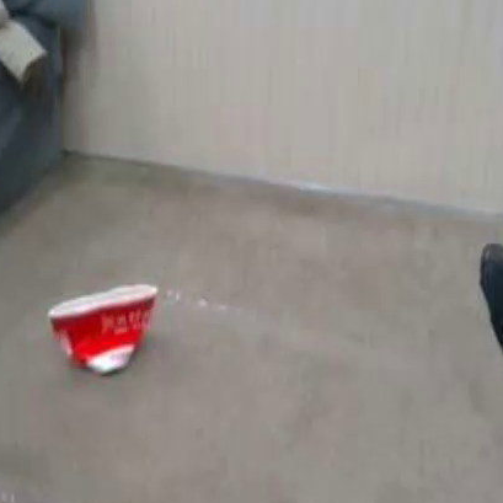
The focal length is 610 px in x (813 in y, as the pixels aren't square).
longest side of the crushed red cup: 13.3 centimetres
